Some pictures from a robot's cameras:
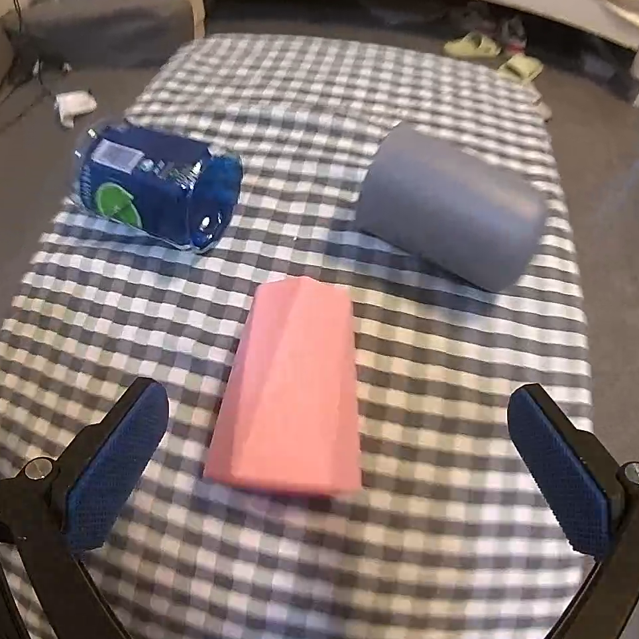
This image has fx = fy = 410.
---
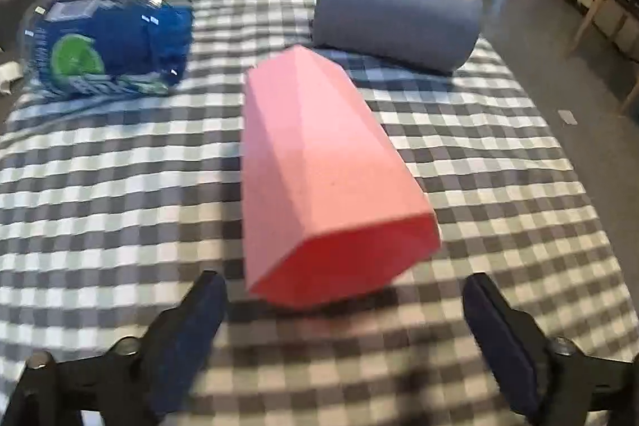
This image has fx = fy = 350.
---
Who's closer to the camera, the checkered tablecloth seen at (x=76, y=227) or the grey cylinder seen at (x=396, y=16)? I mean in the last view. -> the checkered tablecloth
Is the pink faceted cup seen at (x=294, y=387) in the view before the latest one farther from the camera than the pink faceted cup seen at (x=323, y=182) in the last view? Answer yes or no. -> yes
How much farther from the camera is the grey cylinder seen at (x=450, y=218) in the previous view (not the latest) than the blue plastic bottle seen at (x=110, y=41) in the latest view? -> 71 millimeters
